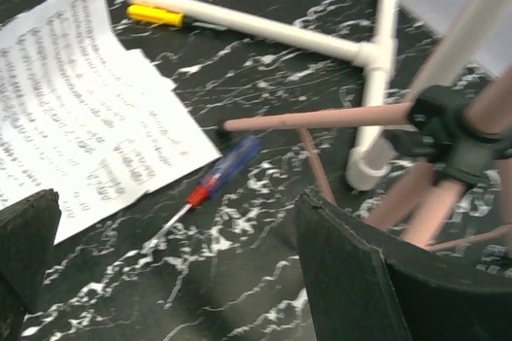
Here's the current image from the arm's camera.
the copper tripod legs L/R:
right
